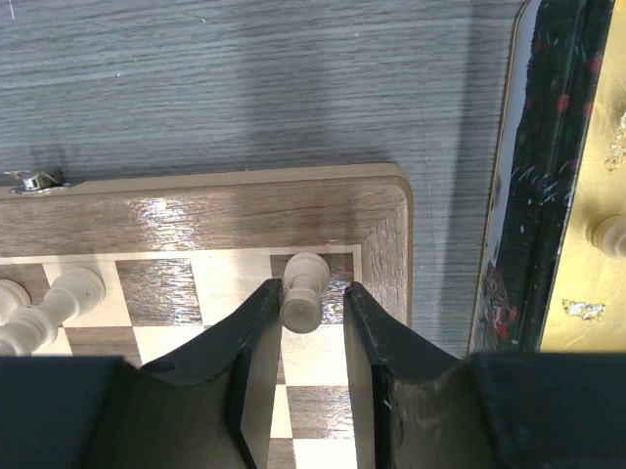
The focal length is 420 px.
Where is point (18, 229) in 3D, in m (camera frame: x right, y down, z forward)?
(-0.113, -0.002, 0.162)

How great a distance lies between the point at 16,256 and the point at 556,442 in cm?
19.2

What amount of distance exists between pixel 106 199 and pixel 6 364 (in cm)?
13.3

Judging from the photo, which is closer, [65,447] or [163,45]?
[65,447]

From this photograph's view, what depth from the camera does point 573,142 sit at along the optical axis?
0.11m

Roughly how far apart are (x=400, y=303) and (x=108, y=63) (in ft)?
0.47

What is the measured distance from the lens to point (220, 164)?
172 mm

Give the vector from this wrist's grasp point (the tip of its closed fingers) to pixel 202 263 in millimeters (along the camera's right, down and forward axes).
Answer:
(-41, -9, 12)

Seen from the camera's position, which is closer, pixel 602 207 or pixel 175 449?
pixel 175 449

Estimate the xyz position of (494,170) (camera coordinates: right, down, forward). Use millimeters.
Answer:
(70, -25, 163)

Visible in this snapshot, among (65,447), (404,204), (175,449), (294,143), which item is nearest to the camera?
(65,447)

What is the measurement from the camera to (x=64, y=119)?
171 mm

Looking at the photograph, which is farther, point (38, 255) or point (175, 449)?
point (38, 255)

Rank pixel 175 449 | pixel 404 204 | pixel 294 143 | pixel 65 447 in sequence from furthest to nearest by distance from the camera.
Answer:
pixel 294 143 → pixel 404 204 → pixel 175 449 → pixel 65 447

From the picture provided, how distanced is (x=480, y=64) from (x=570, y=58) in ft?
0.15

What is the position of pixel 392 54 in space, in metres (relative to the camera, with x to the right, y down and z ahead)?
(0.029, -0.065, 0.152)

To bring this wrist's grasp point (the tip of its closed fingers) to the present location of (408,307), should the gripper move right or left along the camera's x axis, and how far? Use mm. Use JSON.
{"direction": "right", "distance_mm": 37}

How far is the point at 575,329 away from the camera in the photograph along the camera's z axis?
182 mm

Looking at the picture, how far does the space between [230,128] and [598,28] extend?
0.12 meters

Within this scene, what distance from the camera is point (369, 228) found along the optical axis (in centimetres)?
15.0

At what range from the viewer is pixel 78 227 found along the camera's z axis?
6.29 inches

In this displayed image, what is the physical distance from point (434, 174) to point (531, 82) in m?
0.05

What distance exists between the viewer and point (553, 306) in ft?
0.58

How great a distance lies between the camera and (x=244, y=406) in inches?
2.93

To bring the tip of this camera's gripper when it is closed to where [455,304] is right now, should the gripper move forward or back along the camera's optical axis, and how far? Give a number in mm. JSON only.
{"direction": "forward", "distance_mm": 36}

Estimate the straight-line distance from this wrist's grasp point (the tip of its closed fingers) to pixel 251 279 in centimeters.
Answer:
2.6

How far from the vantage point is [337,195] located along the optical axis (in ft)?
0.48
